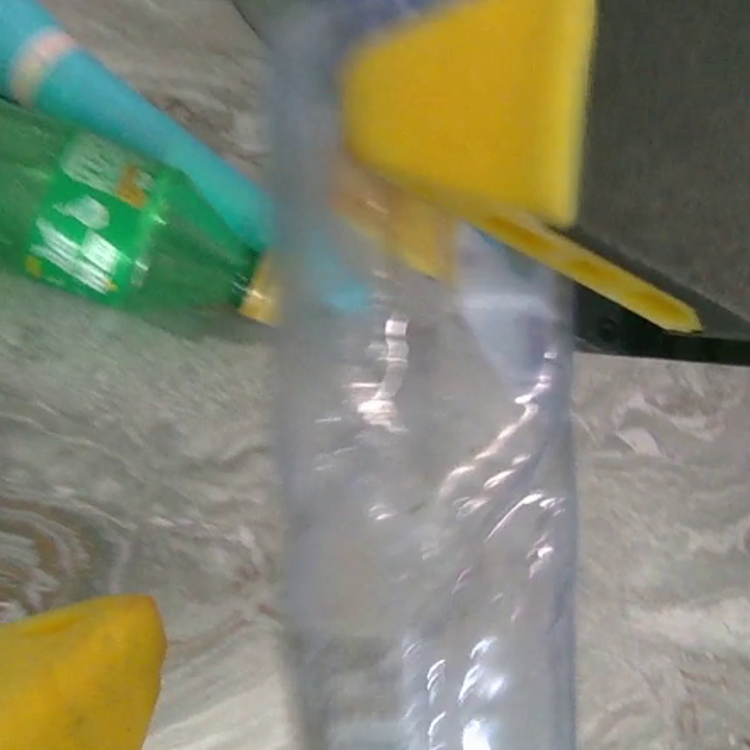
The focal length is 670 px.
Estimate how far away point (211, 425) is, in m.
0.27
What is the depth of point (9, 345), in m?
0.24
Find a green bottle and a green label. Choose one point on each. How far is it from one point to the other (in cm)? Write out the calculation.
Green bottle: pixel (21, 190), depth ≈ 22.1 cm
Green label: pixel (89, 235), depth ≈ 22.9 cm
Difference across the image ≈ 2.2 cm
Depth difference = 22.9 - 22.1 = 0.8 cm
Distance = √(difference across the image² + depth difference²) = √(2.2² + 0.8²) = 2.3 cm
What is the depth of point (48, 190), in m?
0.22
